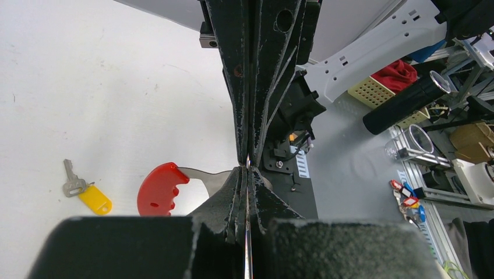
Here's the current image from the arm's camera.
the fingertips are the origin. camera axes are x right, y down, z forward. where is the yellow plastic tag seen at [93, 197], in millimeters? (-205, 56, 181)
In millimeters, what are the coordinates of the key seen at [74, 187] in a camera-aligned frame (x right, y down, z forward) whose origin is the gripper's fingertip point? (-227, 41, 177)
